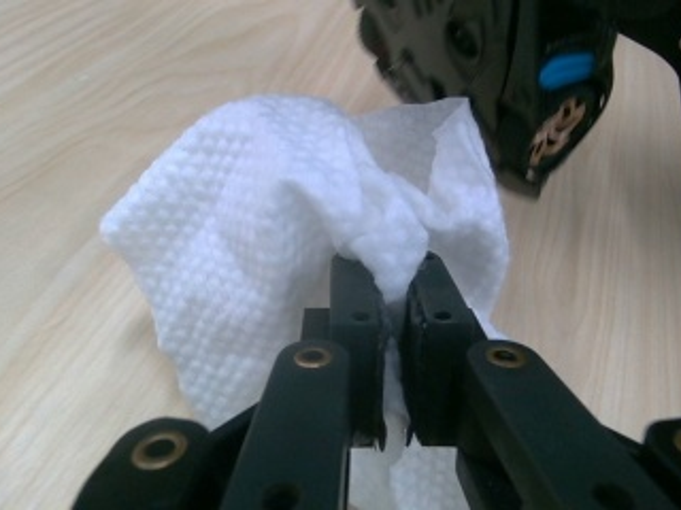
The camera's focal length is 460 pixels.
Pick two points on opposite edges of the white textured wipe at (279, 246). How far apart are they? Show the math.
Actual size: about 8.2 cm
Endpoints: (143, 291), (493, 177)
Size in the image = sqrt((493 - 143)^2 + (291 - 177)^2) = 368 px
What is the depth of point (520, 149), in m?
0.103
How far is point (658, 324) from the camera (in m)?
0.195
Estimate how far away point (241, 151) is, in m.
0.095
